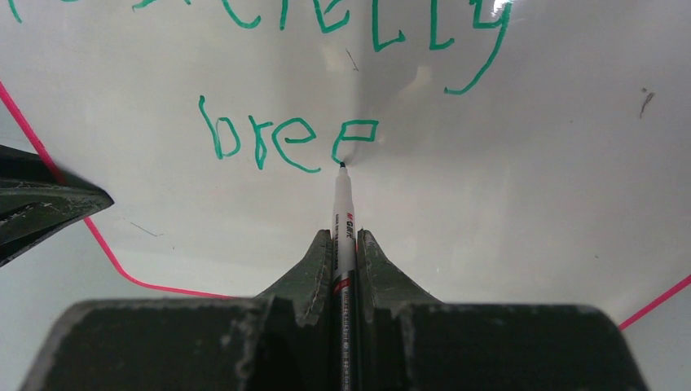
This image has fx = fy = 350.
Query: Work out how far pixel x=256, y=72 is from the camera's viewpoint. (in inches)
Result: 6.3 inches
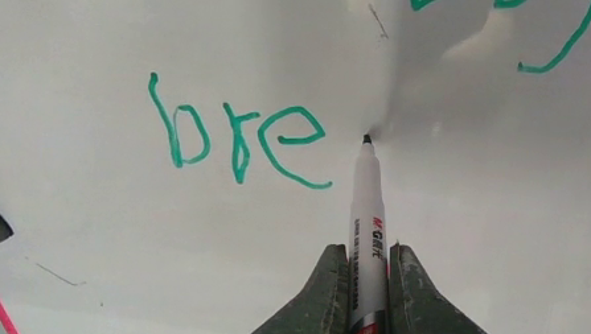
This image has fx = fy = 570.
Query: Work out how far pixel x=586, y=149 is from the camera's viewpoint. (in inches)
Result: 6.9 inches
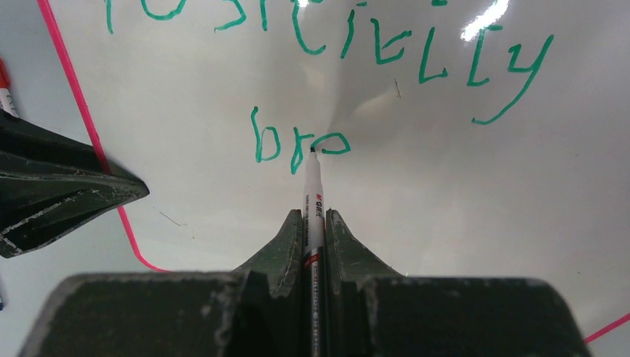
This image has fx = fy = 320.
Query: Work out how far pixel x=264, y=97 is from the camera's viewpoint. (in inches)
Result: 6.9 inches
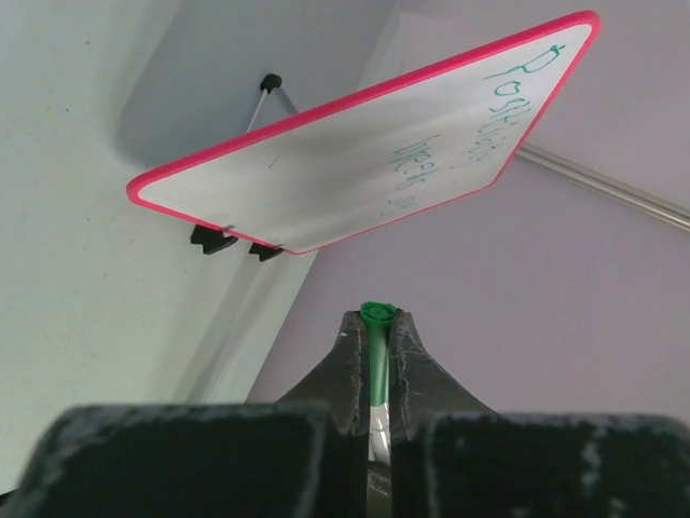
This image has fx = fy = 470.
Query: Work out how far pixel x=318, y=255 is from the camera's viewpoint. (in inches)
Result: 37.4 inches
